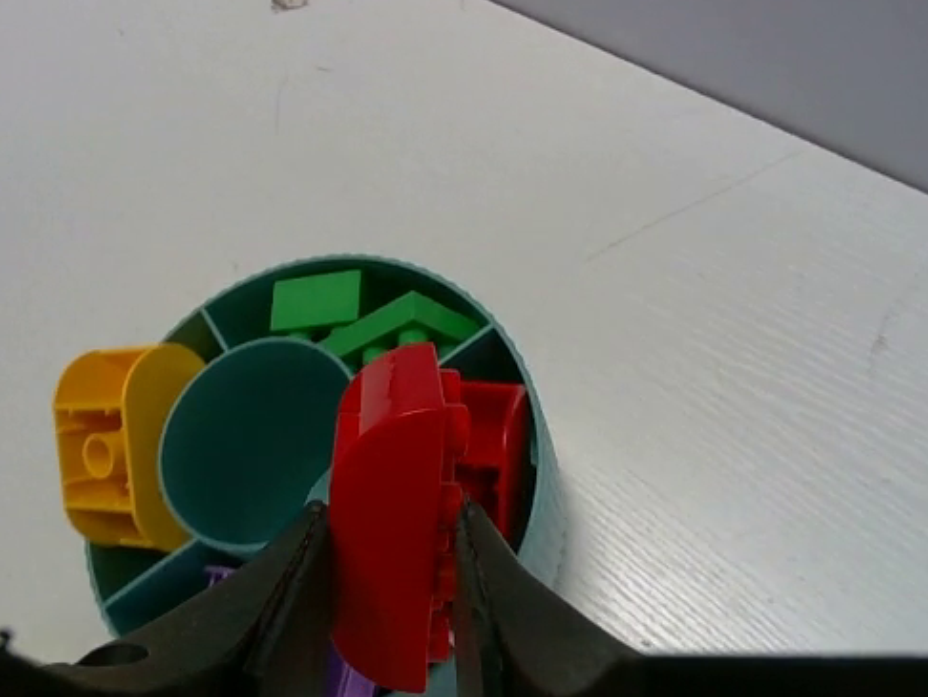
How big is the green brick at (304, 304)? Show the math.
Actual span ~ 3.2 cm
Endpoints: (271, 309), (360, 296)
Span in pixels = sqrt((360 - 271)**2 + (309 - 296)**2) = 90 px
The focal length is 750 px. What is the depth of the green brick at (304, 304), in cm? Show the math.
Distance = focal length * actual span / span in pixels = 750 * 3.2 / 90 = 26.7 cm
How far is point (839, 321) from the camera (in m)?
0.29
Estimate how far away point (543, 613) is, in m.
0.09
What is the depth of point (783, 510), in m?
0.27
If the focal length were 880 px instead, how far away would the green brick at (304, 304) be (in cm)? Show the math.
Distance = focal length * actual span / span in pixels = 880 * 3.2 / 90 = 31.3 cm
